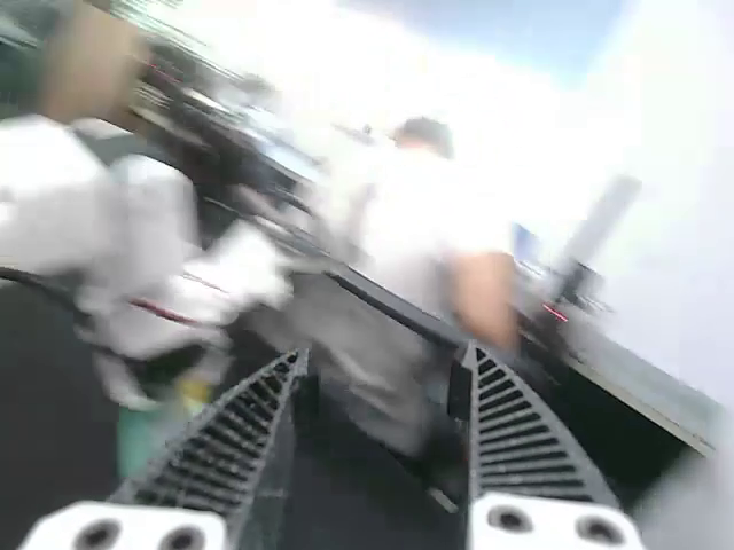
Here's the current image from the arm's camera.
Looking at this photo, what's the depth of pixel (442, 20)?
223.8 cm.

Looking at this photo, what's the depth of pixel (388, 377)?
78.6 cm.

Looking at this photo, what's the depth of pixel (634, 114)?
182.6 cm.

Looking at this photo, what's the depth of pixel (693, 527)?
136.5 cm.

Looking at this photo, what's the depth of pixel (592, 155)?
188.6 cm.

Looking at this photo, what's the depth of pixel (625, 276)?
173.8 cm.

